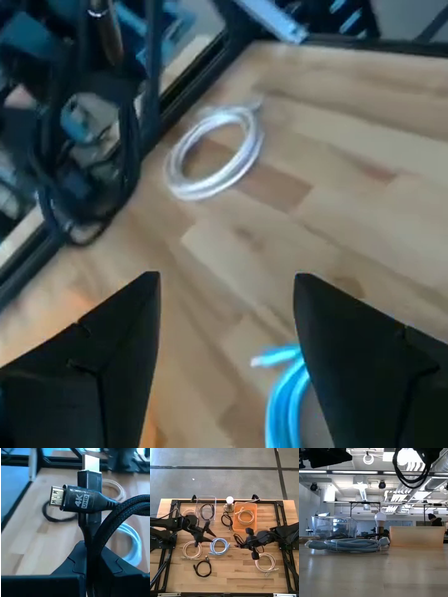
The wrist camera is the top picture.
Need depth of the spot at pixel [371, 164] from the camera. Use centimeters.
39.9 centimeters

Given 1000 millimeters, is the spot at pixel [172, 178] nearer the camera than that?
yes

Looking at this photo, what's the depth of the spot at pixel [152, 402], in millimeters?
370 millimeters

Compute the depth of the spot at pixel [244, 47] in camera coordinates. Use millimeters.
695 millimeters

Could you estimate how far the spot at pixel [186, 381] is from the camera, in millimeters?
365 millimeters

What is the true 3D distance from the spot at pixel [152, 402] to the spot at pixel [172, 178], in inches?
11.7 inches

